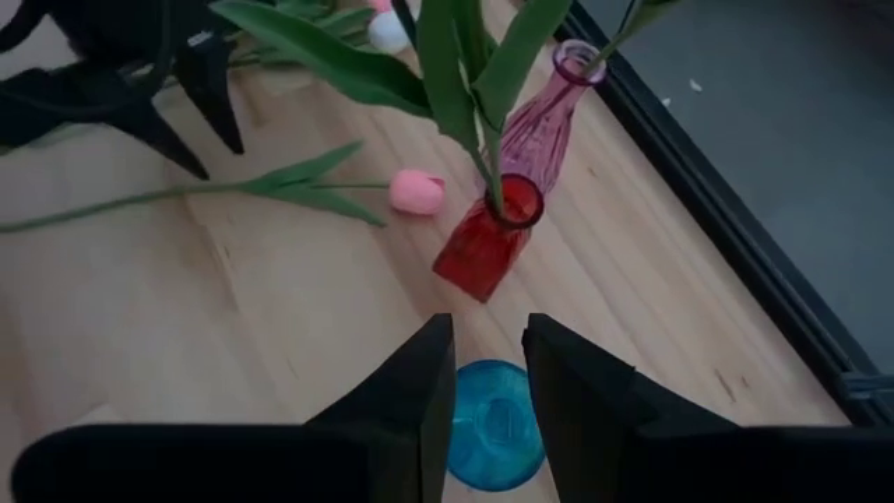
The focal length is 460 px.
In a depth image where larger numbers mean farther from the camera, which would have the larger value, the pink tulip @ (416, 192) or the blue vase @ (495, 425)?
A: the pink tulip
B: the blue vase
A
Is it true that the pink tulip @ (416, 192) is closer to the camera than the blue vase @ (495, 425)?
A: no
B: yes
A
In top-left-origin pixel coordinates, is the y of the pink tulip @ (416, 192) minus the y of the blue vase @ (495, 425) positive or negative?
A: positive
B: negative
B
